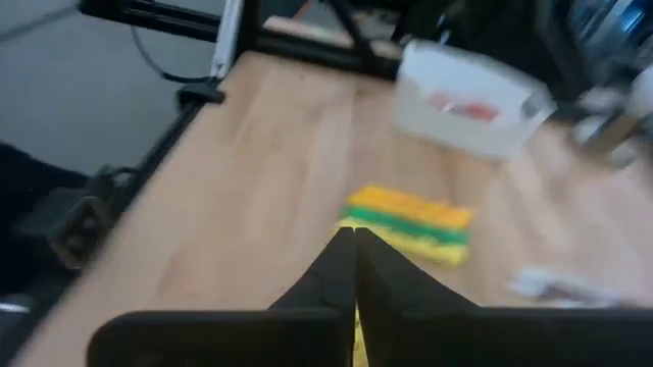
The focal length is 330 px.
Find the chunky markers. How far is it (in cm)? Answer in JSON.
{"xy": [409, 221], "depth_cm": 32.4}
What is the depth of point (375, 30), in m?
0.743
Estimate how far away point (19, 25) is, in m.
2.072
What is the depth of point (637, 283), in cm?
34.3
